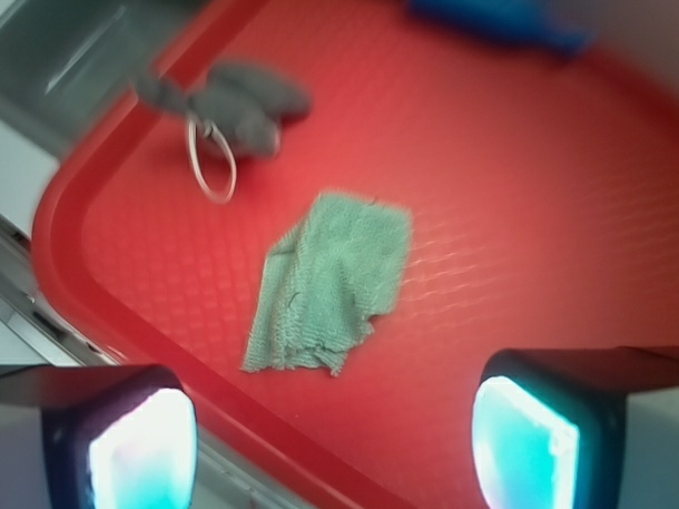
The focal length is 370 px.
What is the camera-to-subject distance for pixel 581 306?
196 mm

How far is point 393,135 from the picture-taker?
20.9cm

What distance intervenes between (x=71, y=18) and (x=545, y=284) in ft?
1.13

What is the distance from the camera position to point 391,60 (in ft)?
0.71

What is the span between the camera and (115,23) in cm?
22.2

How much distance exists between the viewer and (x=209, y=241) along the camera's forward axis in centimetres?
19.1

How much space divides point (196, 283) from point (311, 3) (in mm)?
186

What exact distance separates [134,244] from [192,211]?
0.04m

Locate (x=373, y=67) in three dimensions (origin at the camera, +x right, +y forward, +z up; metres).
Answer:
(0.020, 0.216, 0.111)

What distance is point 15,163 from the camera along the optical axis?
196 mm

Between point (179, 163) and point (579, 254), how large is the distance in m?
0.23

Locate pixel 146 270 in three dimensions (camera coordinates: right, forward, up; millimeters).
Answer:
(-101, 185, -8)

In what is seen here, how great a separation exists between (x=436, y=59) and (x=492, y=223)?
10.5 cm

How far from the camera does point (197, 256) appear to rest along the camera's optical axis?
0.619 feet

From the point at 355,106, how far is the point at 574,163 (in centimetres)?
13.2

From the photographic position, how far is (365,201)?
0.20 metres

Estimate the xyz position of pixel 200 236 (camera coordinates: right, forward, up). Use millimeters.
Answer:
(-73, 191, 9)

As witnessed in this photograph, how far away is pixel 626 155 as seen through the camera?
216mm
